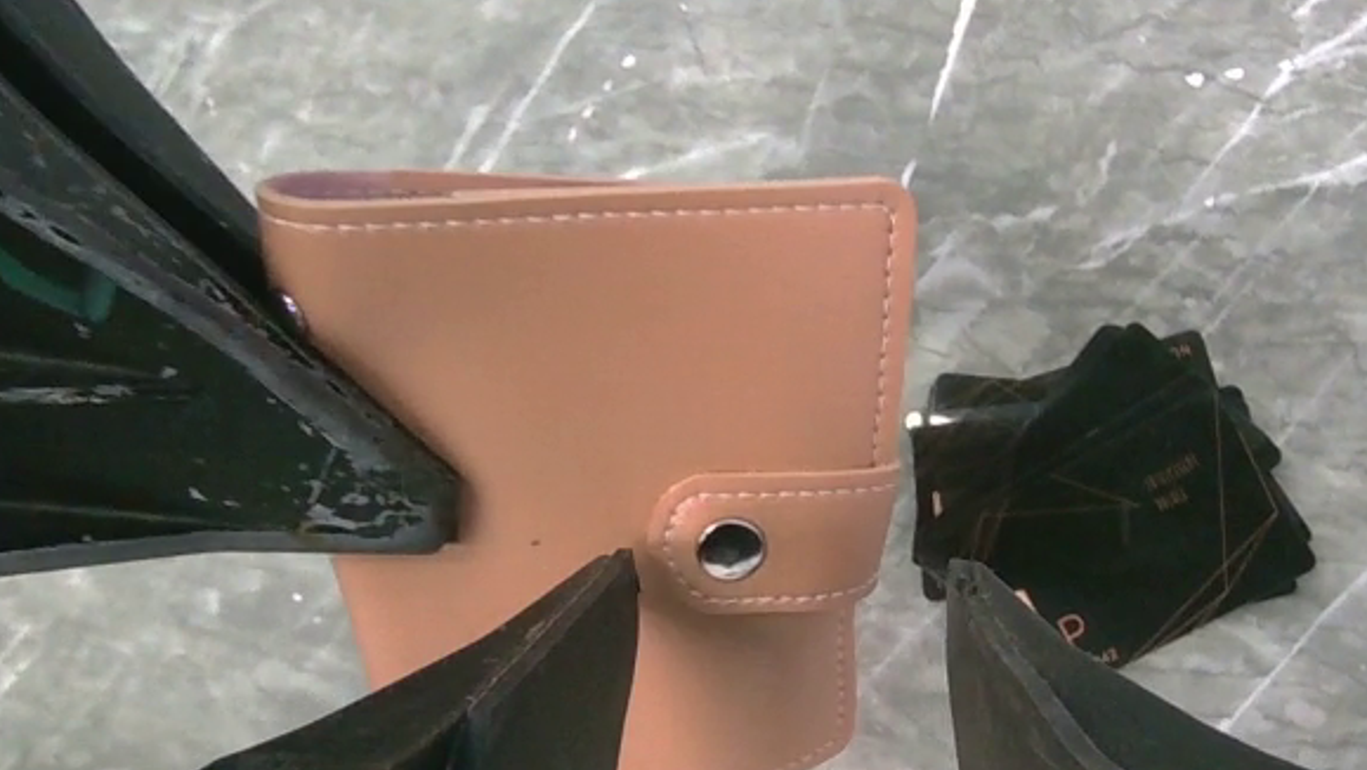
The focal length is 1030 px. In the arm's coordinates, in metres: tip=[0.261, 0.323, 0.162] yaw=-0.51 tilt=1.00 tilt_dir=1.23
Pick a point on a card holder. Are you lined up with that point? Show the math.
Card holder: at (626, 338)
Going straight down, the gripper lands at: (787, 579)
Gap right in the picture: about -0.014 m
Gap up in the picture: about 0.032 m
Picture right, in the arm's axes = (cos(yaw), sin(yaw)) = (cos(-0.51), sin(-0.51)) = (0.873, -0.488)
Picture up, in the arm's axes = (-sin(yaw), cos(yaw)) = (0.488, 0.873)
Move = gap right * picture right + gap up * picture up = -0.014 * (0.873, -0.488) + 0.032 * (0.488, 0.873) = (0.003, 0.035) m
Goal = tip + move = (0.261, 0.323) + (0.003, 0.035) = (0.264, 0.358) m
Length of the move = sqrt(0.003^2 + 0.035^2) = 0.035 m
Lined up (within 0.02 m)? 0.035 >= 0.02, so no
